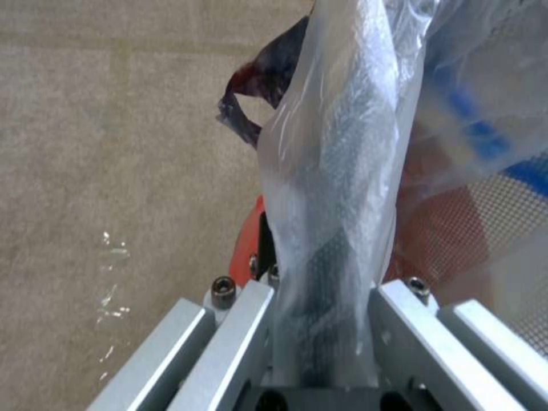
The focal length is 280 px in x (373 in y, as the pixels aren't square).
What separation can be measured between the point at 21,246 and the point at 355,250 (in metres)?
0.512

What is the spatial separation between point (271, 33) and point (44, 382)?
77.0cm

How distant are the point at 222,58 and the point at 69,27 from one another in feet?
1.150

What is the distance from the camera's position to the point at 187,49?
2.283 feet

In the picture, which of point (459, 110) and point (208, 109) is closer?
point (459, 110)

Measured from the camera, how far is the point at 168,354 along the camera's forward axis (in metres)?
0.071

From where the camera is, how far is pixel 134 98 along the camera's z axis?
58.6 cm

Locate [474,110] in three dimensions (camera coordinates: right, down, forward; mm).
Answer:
(115, -41, 158)

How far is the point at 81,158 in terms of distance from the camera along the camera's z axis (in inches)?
19.50

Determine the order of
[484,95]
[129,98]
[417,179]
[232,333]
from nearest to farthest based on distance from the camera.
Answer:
[232,333]
[484,95]
[417,179]
[129,98]

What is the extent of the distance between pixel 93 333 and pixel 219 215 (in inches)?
9.01

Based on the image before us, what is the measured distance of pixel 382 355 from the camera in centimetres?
9.0

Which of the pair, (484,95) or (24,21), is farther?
(24,21)

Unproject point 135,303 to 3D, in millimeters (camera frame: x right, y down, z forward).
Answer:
(-203, 109, 409)

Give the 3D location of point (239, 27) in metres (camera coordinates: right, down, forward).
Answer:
(-0.096, -0.384, 0.798)

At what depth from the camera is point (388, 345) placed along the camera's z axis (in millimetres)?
87

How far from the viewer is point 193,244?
0.471 meters

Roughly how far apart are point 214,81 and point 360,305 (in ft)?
2.121

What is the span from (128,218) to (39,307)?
0.480 ft

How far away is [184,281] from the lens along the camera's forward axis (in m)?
0.440

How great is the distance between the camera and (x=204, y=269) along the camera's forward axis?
0.456 metres

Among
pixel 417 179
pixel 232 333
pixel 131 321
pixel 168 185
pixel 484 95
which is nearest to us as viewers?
pixel 232 333

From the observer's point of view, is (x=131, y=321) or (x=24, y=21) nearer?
(x=131, y=321)
